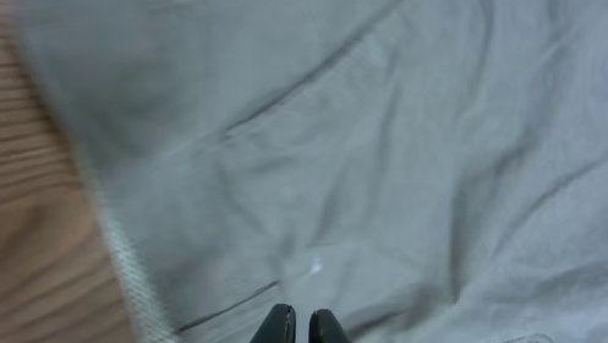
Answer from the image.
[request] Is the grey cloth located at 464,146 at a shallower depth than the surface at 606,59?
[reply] Yes.
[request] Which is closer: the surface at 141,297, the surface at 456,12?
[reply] The surface at 141,297.
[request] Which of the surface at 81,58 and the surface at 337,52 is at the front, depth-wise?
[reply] The surface at 81,58.
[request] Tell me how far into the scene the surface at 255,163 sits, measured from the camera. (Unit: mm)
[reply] Approximately 182mm.
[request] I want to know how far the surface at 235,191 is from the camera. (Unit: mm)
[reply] Approximately 179mm.
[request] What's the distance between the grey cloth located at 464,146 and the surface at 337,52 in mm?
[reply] Approximately 93mm.
